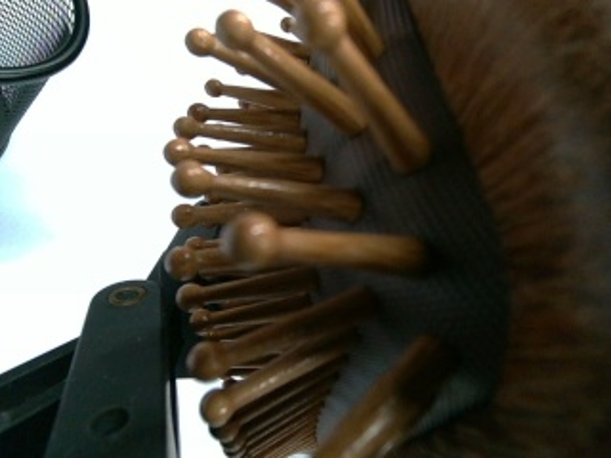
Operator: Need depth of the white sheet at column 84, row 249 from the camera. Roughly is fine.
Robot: 9 in
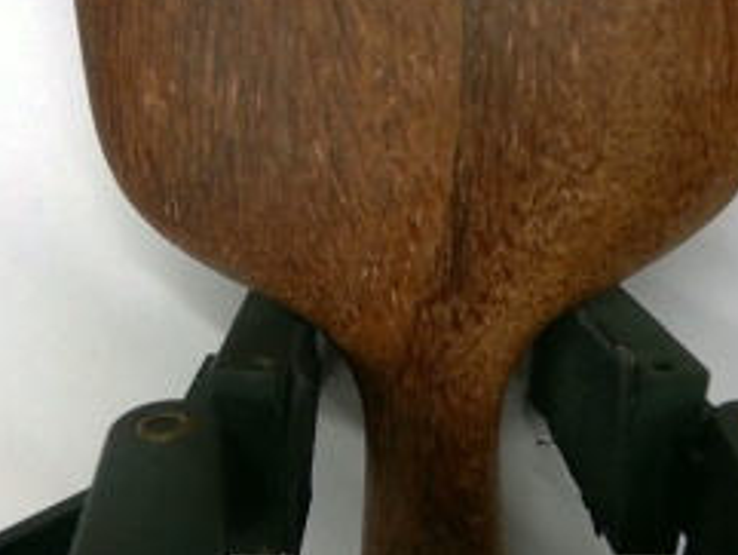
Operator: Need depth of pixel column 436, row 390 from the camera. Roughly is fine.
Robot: 3 in
